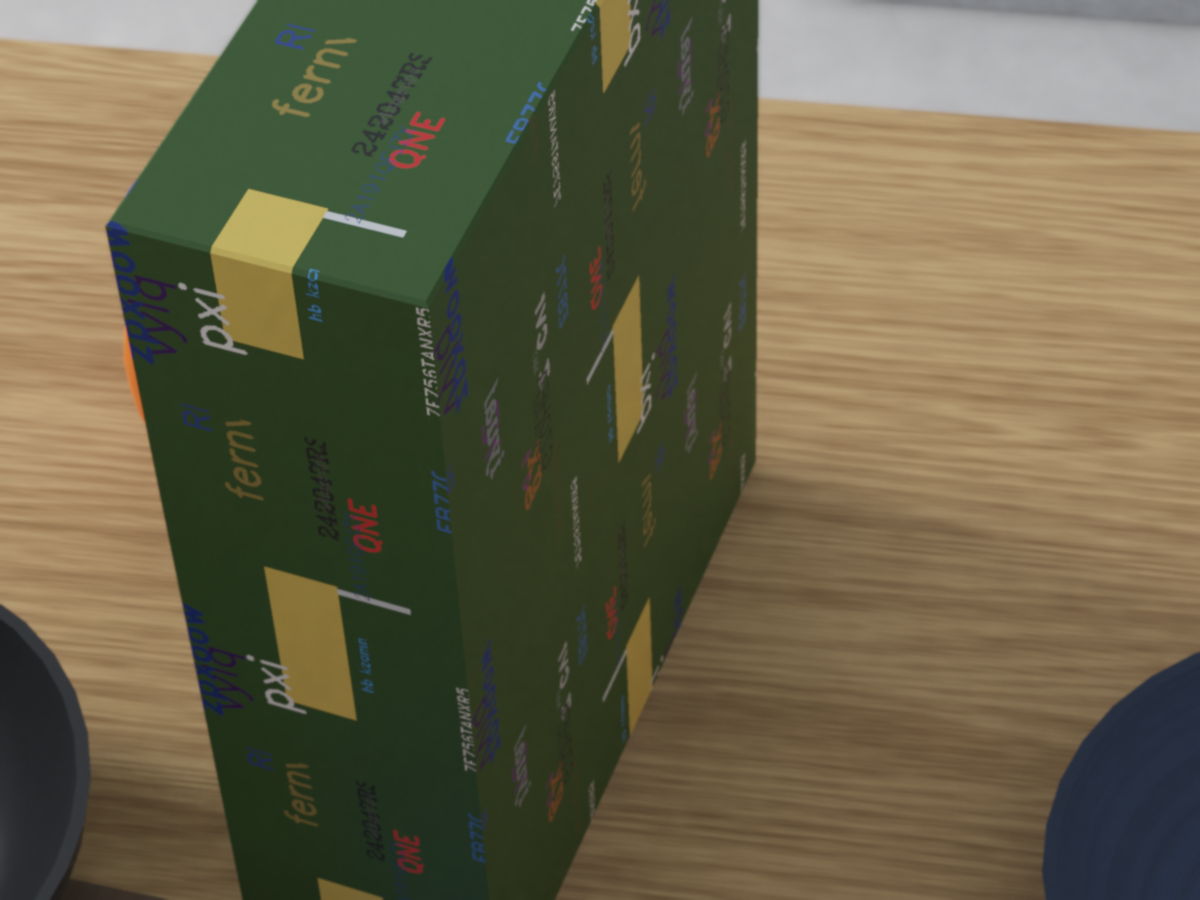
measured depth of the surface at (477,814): 25.3 in.
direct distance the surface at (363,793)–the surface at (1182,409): 10.3 in.
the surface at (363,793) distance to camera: 25.7 in.
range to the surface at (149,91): 35.4 in.
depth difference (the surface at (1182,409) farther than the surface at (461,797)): 6.7 in.
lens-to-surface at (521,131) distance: 22.1 in.
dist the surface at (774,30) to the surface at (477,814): 61.7 in.
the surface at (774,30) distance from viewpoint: 85.1 in.
